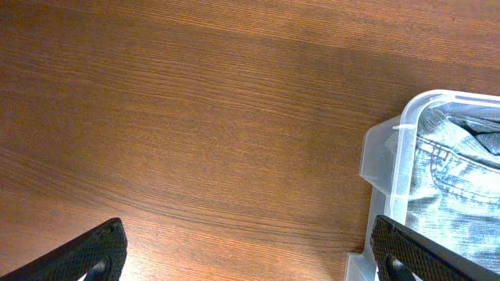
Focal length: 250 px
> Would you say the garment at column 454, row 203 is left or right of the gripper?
right
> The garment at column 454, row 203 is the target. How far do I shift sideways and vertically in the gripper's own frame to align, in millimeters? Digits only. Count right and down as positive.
[187, 79]
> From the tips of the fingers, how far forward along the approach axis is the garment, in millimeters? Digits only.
110
